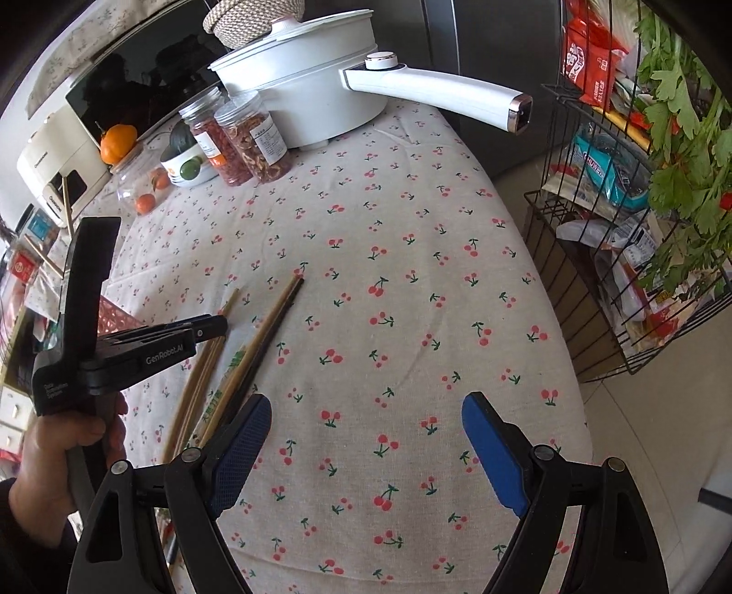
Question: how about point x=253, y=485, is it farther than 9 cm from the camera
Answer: yes

